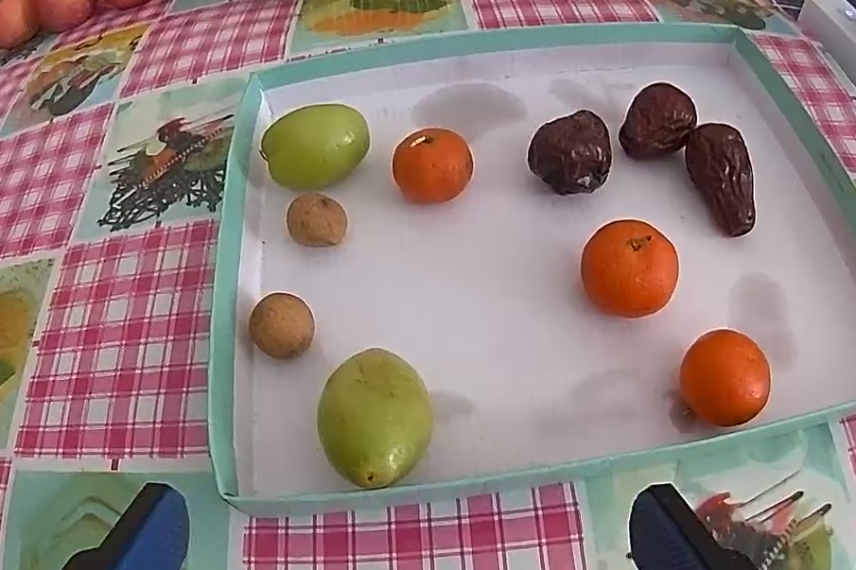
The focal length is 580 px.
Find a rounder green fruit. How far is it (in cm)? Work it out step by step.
Location: (321, 143)
Edges: (268, 166), (366, 124)
Size in pixels = sqrt((366 - 268)**2 + (166 - 124)**2) = 107 px
Physical size ~ 4.8 cm
Distance from the camera = focal length * physical size / size in pixels = 580 * 4.8 / 107 = 26.0 cm
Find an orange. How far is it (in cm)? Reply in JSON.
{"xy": [631, 267], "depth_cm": 19.9}
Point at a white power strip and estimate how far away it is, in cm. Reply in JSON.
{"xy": [830, 19], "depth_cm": 29.4}
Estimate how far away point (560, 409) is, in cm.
20.8
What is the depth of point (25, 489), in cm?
21.4
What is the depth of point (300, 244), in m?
0.258
